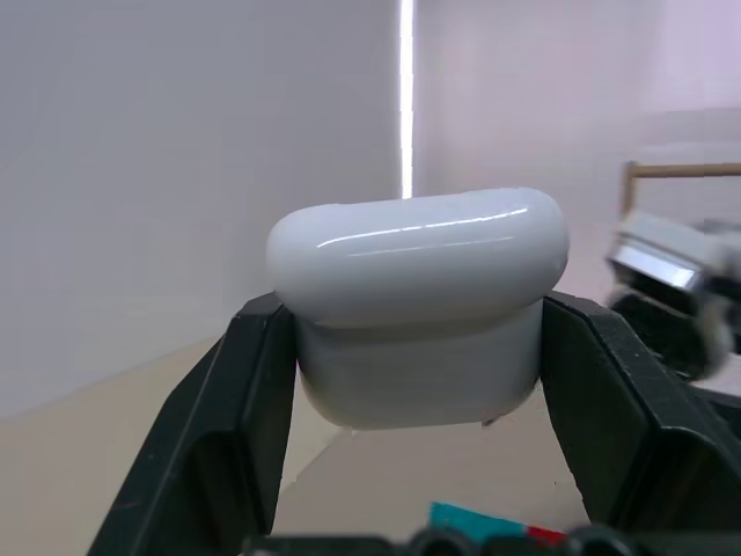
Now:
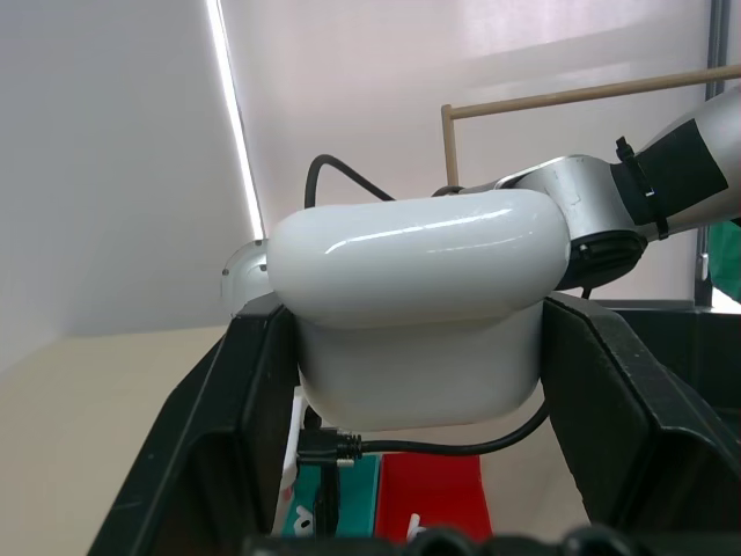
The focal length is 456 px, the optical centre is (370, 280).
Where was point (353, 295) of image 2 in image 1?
moved
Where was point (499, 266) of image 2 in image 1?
moved
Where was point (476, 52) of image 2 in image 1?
[672, 109]
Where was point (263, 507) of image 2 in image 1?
on the gripper
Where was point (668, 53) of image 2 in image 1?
out of view
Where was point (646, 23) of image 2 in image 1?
out of view
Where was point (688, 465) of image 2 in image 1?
on the gripper
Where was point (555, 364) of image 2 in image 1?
on the gripper
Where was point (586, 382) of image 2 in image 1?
on the gripper
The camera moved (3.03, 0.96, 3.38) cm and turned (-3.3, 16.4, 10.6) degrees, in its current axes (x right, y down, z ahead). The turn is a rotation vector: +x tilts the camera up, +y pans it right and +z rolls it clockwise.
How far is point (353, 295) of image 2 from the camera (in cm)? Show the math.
Same point in image 1: it moved, so can't triangulate
Depth by eye ≈ 7.7 cm
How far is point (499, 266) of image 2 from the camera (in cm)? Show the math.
Same point in image 1: it moved, so can't triangulate
Depth by eye ≈ 7.5 cm
